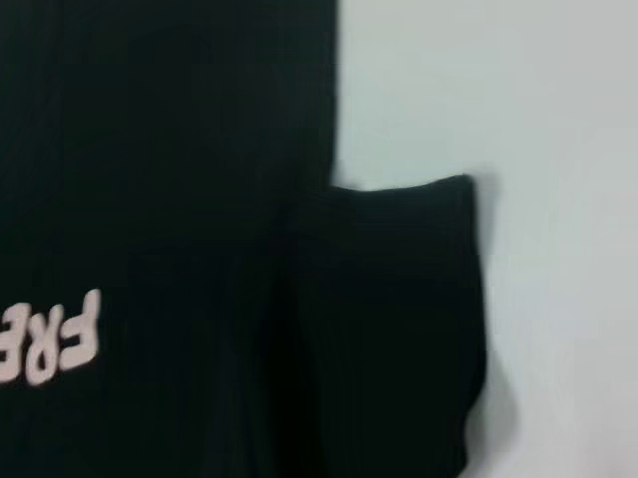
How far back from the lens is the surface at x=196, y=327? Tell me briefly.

Approximately 333 millimetres.

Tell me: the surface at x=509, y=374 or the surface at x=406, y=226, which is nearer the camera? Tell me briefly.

Closer: the surface at x=509, y=374

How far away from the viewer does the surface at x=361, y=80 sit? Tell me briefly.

325 millimetres, roughly.

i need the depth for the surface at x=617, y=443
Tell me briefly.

Somewhere near 211 millimetres.

